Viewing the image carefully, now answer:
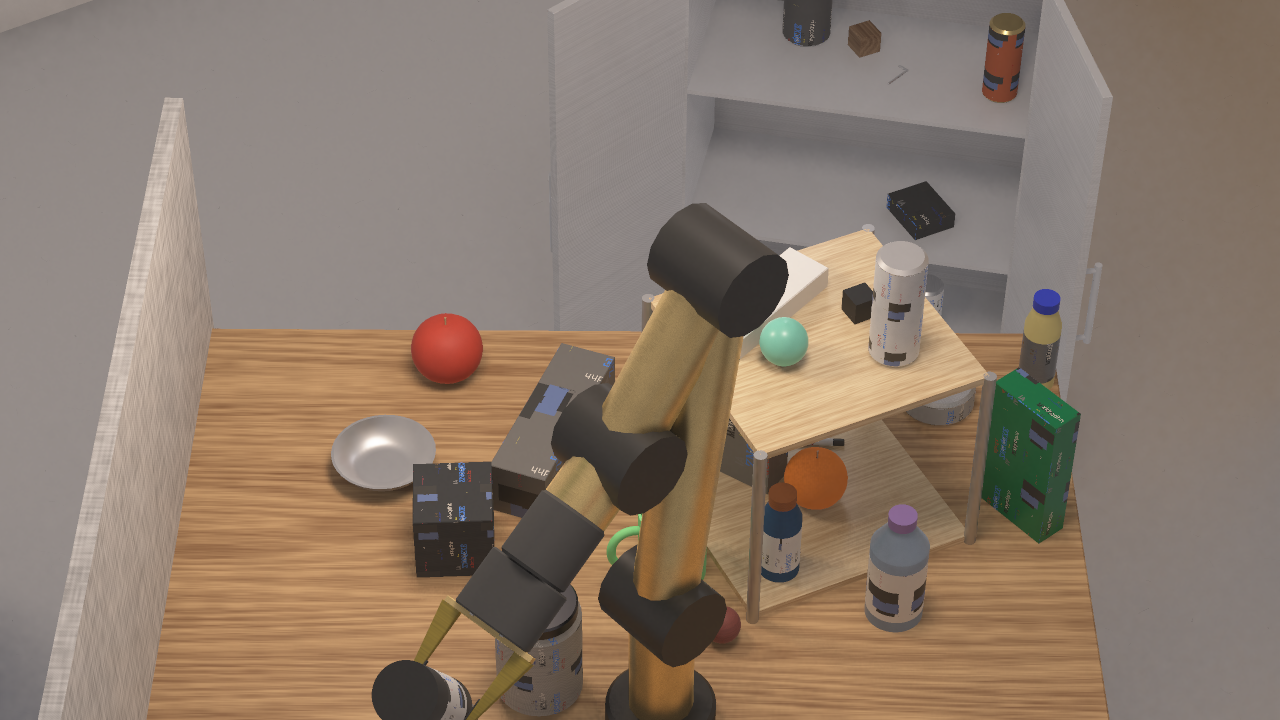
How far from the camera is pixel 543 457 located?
3052mm

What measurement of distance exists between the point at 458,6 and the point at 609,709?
267.2 centimetres

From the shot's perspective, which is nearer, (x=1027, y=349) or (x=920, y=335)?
(x=920, y=335)

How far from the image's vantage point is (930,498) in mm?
3095

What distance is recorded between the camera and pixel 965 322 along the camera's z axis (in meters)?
4.648

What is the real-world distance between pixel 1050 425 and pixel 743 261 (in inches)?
24.44

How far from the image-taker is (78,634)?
252.0cm

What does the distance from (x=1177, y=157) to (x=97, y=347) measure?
191.5cm

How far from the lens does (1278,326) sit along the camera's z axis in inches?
183.29

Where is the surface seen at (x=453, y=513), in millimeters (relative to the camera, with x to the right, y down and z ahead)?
(-198, 163, 2969)

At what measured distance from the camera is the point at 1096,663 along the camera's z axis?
2.935 m

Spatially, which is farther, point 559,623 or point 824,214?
point 824,214

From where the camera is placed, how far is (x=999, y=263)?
4.347 metres

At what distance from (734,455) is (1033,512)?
1.091 feet

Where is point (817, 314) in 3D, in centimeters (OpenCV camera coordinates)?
(18.8, -4.8, 295.8)

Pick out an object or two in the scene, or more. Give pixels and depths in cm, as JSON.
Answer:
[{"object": "bottle", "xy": [897, 572], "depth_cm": 290.1}]

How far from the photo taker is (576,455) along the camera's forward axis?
2568 mm

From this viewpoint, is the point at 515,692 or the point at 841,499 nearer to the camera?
the point at 515,692
